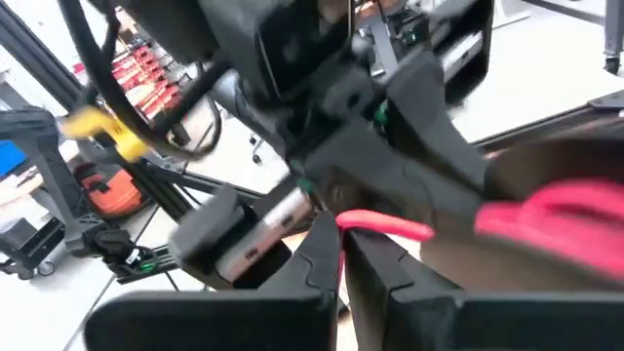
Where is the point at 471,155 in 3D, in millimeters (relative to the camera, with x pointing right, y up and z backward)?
(56, 6, -110)

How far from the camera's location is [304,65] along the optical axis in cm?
12.5

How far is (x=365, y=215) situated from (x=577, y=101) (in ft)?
1.951

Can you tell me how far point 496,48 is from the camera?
2355mm

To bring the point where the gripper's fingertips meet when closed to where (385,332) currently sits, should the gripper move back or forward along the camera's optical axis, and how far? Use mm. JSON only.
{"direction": "back", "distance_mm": 44}

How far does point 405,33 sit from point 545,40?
3.172 ft

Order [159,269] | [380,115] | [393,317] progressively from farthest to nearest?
1. [159,269]
2. [380,115]
3. [393,317]

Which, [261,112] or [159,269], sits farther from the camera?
[159,269]

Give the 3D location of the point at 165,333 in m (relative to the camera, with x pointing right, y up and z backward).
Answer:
(-0.016, -0.018, -0.035)

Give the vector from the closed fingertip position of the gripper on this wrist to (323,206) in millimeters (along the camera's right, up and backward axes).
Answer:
(-6, 6, -13)

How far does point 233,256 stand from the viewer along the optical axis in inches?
5.02

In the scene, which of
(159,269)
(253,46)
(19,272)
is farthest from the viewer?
(19,272)

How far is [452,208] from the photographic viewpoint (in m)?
0.102

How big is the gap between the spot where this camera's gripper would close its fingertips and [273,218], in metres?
0.035

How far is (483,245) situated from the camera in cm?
9.9

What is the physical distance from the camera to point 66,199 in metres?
0.717

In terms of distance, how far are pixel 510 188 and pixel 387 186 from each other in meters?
0.037

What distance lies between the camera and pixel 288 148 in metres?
0.126

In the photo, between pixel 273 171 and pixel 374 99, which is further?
pixel 273 171

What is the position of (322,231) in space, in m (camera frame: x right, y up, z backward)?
(0.003, -0.016, -0.084)

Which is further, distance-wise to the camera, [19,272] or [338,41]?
[19,272]

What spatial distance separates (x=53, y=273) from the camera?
2832mm

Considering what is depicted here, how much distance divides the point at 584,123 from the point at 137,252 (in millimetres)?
879

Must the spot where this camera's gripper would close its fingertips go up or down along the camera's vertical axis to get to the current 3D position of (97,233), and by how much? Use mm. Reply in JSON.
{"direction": "down", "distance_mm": 108}

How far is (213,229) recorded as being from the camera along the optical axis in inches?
4.42

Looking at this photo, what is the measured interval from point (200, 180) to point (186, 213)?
0.283ft

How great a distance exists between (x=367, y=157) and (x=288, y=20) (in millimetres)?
56
